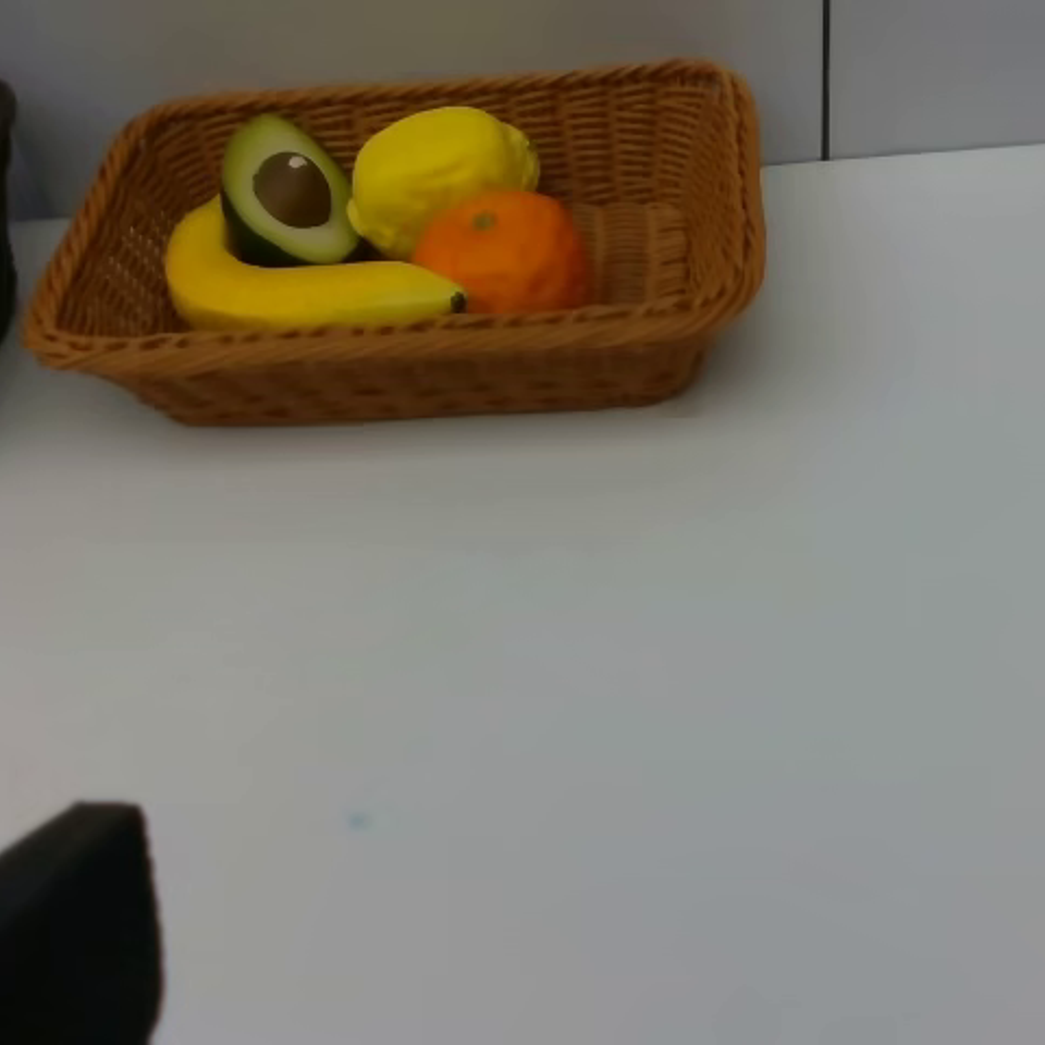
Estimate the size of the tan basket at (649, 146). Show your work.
Real span ≈ 29.7 cm
Edge pixels: (42, 278), (763, 225)
Span in the image = √((763 - 42)² + (278 - 225)²) = 723 px
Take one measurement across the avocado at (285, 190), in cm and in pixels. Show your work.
Real span ≈ 5.6 cm
Edge pixels: (223, 202), (347, 179)
Span in the image = √((347 - 223)² + (202 - 179)²) = 126 px
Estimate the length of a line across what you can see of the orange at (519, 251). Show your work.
Real span ≈ 6.9 cm
Edge pixels: (416, 251), (584, 251)
Span in the image = 584 - 416 = 168 px
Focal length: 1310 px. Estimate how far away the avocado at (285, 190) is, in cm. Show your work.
Depth = focal length · real span / span in the image = 1310 · 5.6 / 126 = 58.2 cm
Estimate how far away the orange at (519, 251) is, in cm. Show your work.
Depth = focal length · real span / span in the image = 1310 · 6.9 / 168 = 53.8 cm
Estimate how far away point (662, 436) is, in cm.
55.0
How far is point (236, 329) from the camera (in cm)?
54.9
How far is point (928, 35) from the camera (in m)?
0.620
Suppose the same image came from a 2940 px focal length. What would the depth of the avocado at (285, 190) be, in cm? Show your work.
Depth = focal length · real span / span in the image = 2940 · 5.6 / 126 = 130.7 cm
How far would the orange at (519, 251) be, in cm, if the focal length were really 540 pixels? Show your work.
Depth = focal length · real span / span in the image = 540 · 6.9 / 168 = 22.2 cm
